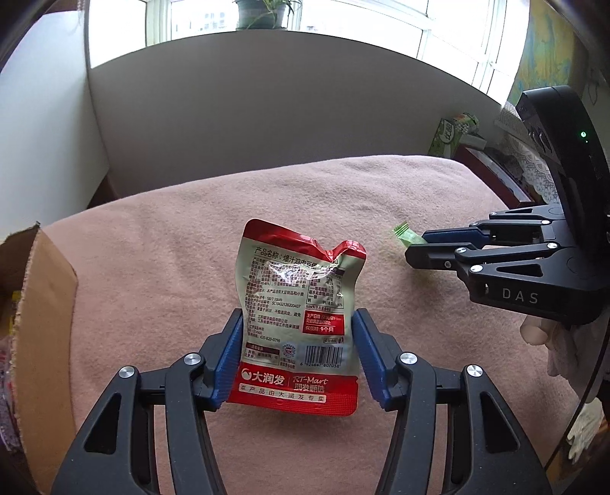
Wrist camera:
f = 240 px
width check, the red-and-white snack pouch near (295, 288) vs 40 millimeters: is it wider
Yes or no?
Yes
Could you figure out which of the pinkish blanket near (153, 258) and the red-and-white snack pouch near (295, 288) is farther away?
The pinkish blanket
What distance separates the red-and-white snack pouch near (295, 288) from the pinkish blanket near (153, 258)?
12.0 centimeters
